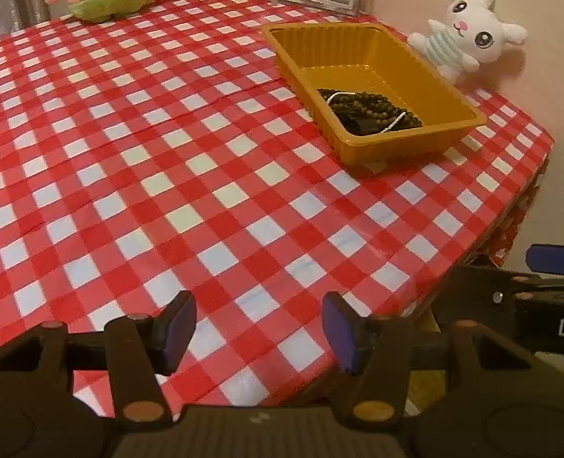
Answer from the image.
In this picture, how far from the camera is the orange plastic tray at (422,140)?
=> 42.0 centimetres
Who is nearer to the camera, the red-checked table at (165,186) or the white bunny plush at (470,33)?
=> the red-checked table
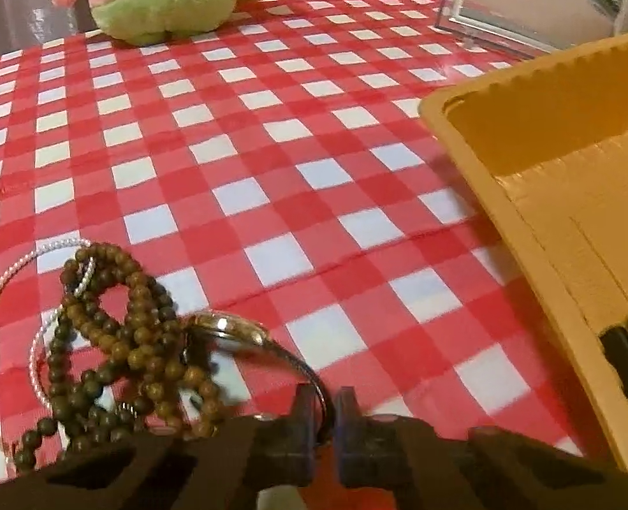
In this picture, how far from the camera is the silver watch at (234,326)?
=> 19.5 centimetres
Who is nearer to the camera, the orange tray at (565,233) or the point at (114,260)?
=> the point at (114,260)
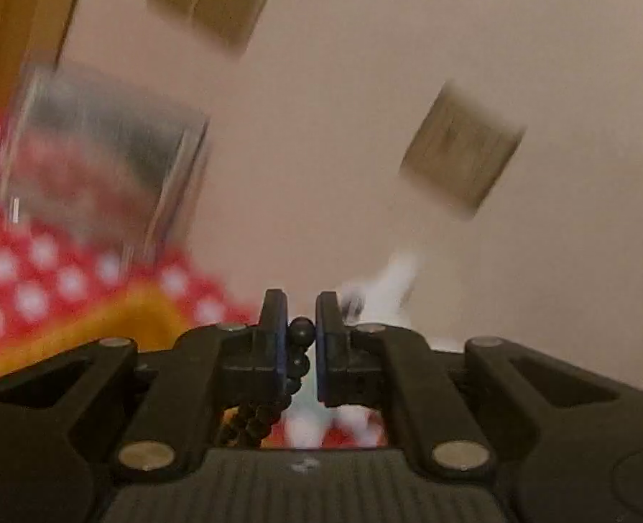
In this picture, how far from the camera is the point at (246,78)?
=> 54.9 centimetres
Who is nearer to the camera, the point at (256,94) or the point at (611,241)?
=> the point at (611,241)
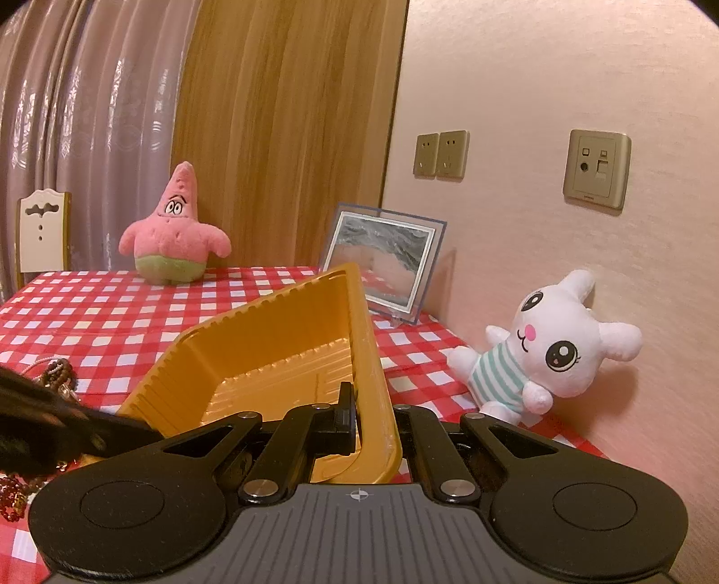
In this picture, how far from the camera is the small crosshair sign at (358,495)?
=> 5.4 centimetres
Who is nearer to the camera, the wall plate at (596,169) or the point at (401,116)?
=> the wall plate at (596,169)
